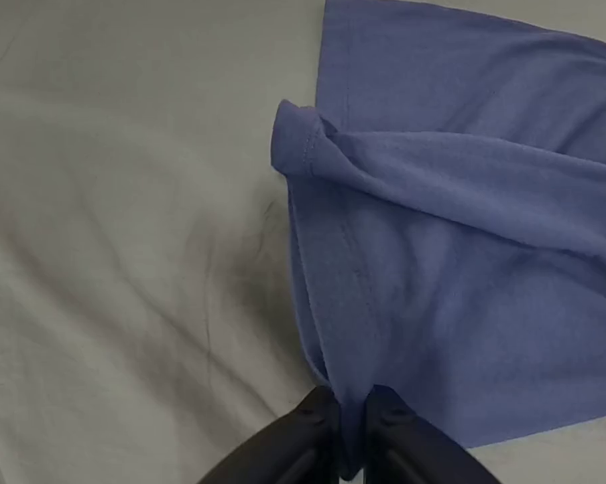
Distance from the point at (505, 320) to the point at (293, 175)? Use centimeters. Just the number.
12.7
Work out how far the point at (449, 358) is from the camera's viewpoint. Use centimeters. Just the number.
15.2
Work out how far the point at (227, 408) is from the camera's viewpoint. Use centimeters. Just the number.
14.9
